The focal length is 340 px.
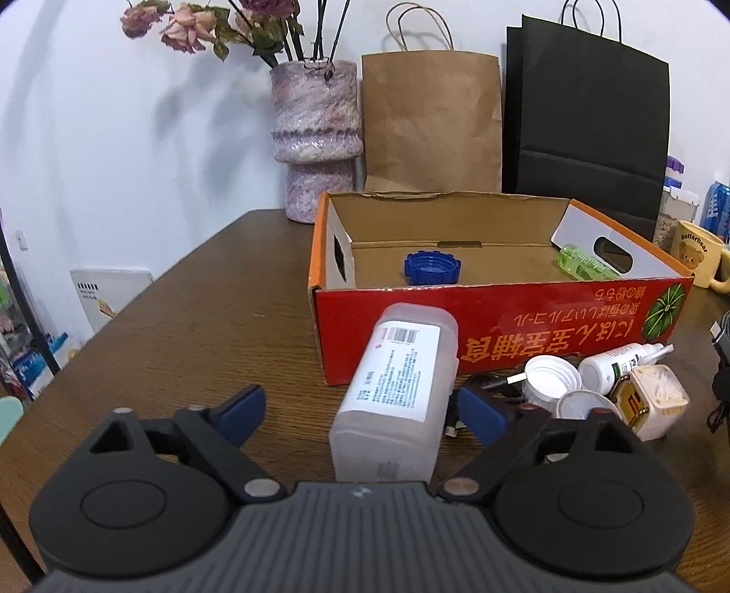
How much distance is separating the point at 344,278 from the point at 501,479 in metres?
0.23

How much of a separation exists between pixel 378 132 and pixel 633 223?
416 mm

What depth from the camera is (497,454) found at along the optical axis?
0.07 metres

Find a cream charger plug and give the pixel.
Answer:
[653, 402]

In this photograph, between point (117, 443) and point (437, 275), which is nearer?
point (117, 443)

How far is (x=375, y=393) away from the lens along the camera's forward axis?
4.82 inches

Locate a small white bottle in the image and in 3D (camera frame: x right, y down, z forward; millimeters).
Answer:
(621,363), at (172, 39, 177)

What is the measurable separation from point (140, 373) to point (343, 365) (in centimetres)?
16.1

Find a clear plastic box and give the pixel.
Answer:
(397, 388)

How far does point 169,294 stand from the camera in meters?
0.32

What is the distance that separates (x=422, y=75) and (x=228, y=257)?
0.37 metres

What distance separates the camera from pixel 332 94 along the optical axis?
387 mm

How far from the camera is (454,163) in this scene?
0.44 metres

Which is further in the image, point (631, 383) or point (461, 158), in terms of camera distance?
point (461, 158)

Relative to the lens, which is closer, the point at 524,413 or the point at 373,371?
the point at 524,413

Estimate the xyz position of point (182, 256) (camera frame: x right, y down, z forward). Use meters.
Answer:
(-0.419, -0.112, 0.705)

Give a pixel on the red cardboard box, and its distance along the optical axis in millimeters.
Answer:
(502, 329), 197 millimeters

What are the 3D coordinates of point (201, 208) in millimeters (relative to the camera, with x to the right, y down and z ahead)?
(-338, -200, 635)

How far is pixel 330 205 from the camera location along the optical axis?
0.35 m

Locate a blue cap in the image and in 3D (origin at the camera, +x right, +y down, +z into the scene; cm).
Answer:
(432, 268), at (6.5, -3.4, 31.6)

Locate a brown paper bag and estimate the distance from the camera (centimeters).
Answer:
(429, 123), 43.0 centimeters

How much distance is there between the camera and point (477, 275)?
34.4 centimetres

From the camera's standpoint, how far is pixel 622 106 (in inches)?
12.13
